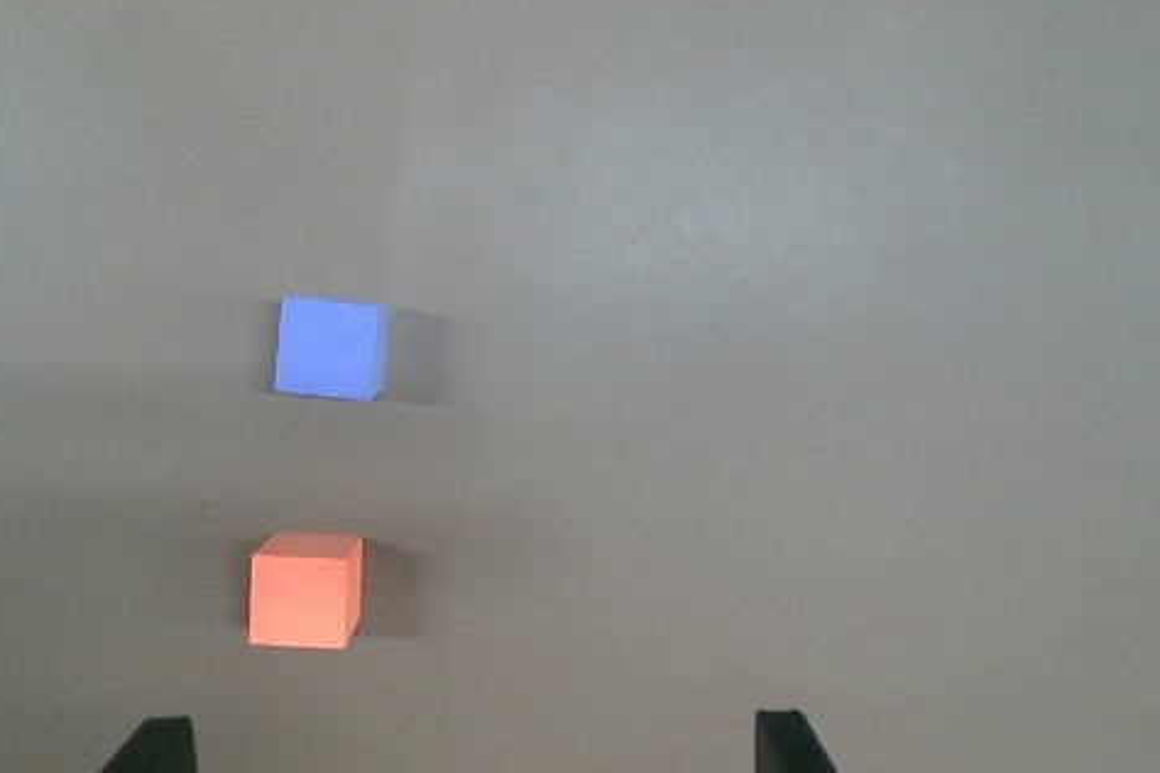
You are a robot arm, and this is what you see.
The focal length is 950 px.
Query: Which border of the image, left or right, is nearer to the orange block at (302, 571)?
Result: left
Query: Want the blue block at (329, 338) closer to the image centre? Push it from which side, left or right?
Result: left
